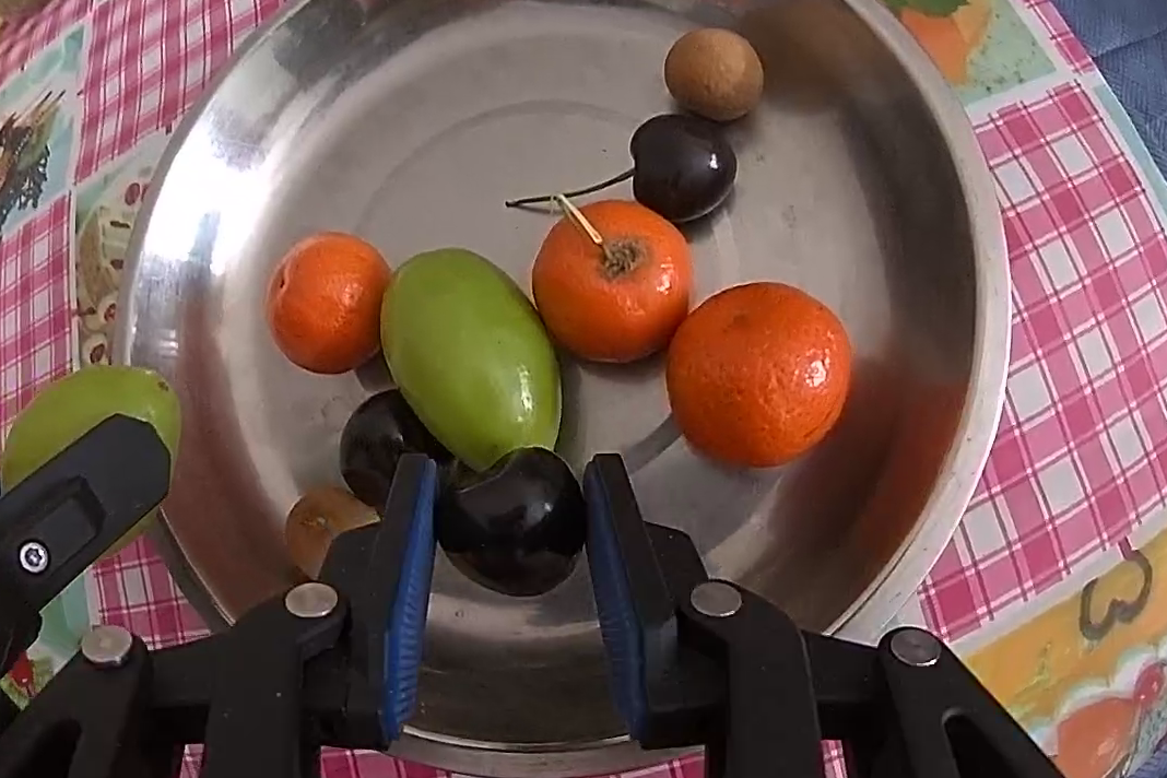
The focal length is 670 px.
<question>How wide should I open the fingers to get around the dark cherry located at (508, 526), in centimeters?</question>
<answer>about 2.6 cm</answer>
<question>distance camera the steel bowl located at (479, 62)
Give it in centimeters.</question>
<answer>about 19.9 cm</answer>
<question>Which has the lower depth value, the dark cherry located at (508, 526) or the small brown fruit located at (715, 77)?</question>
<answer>the dark cherry</answer>
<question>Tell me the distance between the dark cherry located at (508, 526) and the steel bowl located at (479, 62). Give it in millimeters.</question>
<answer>about 145 mm</answer>
